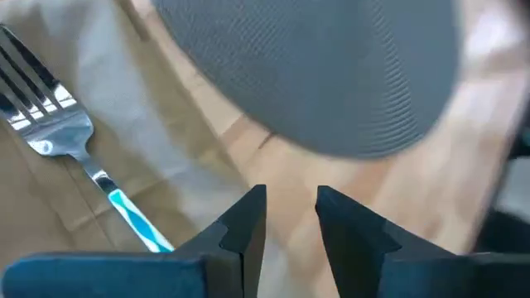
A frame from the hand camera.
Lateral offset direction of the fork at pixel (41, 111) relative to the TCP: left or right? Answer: left
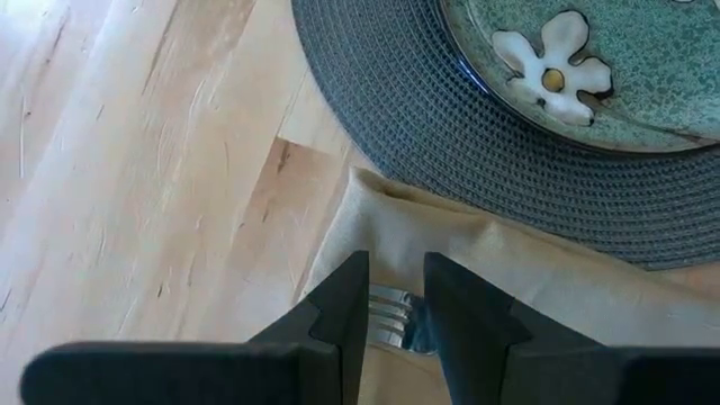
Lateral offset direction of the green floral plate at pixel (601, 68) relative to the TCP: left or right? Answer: right
